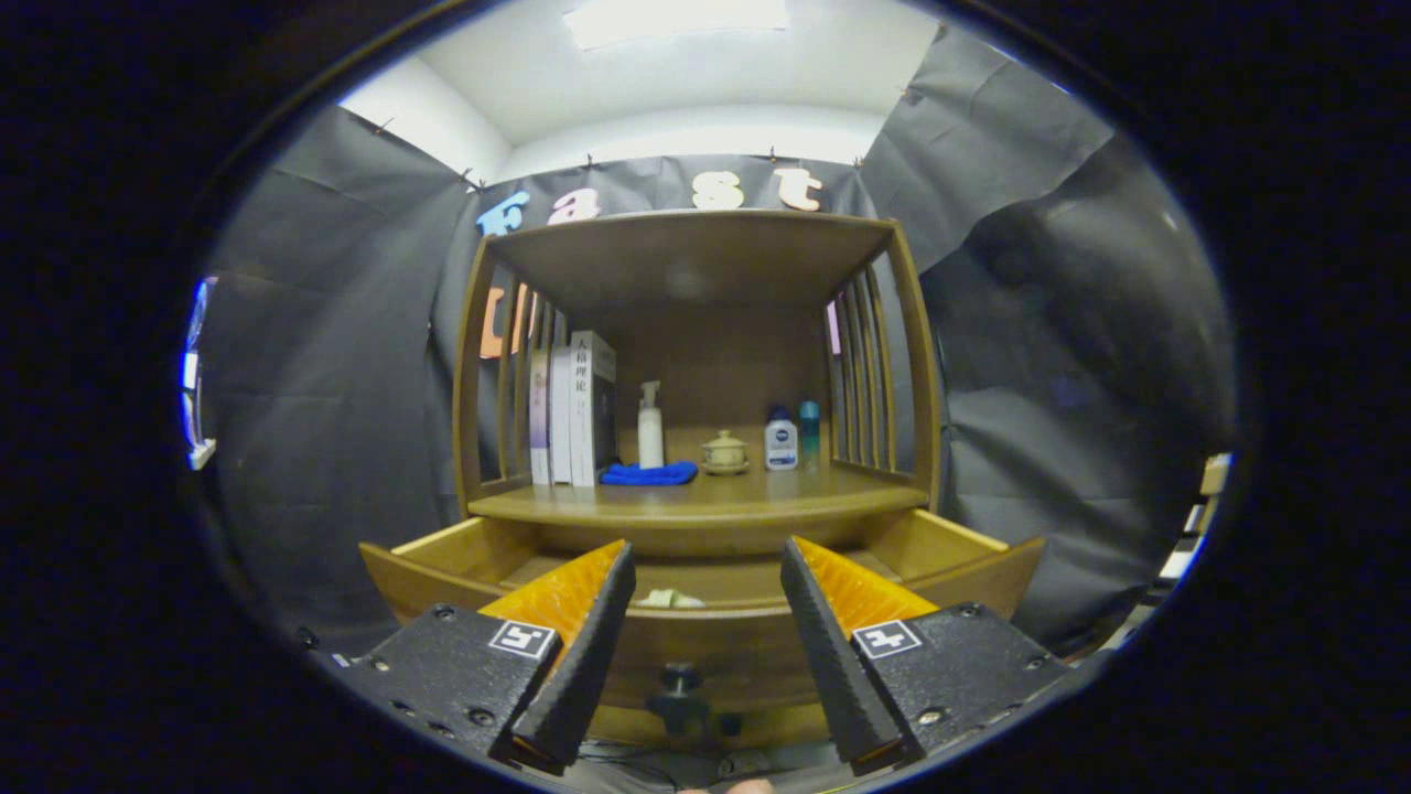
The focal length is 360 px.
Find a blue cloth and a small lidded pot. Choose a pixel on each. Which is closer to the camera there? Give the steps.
Blue cloth: at (648, 474), depth ≈ 53.3 cm
Small lidded pot: at (724, 450), depth ≈ 60.4 cm
Compare the depths: 53.3 < 60.4
Closer: blue cloth
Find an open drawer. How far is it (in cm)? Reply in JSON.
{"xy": [706, 645], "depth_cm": 16.9}
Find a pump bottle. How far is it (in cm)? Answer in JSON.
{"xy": [650, 425], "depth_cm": 63.6}
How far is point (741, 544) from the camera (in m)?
0.47
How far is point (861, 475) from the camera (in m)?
0.51
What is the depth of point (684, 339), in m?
0.70
